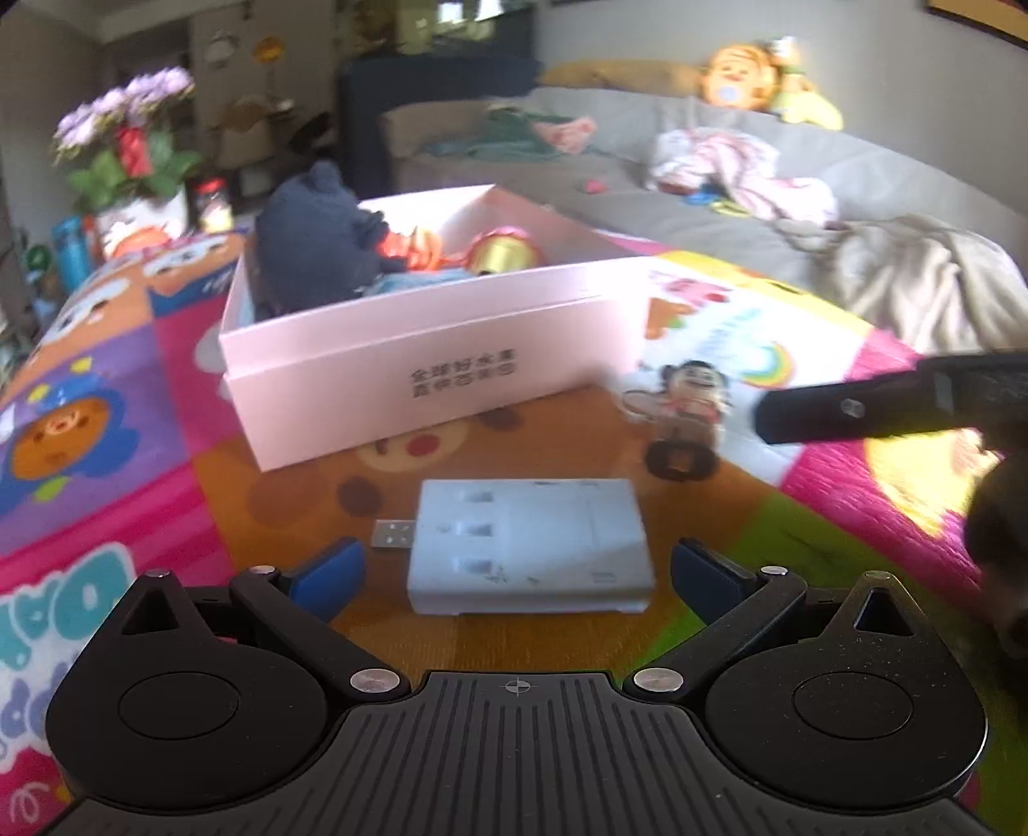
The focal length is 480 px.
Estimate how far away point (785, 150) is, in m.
0.98
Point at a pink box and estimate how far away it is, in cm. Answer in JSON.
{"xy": [437, 380], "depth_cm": 20.6}
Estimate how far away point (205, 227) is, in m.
0.96
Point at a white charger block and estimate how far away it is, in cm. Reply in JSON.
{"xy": [527, 547], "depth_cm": 14.4}
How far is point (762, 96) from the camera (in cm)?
105.6
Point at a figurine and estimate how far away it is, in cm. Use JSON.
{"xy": [687, 411], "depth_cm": 19.1}
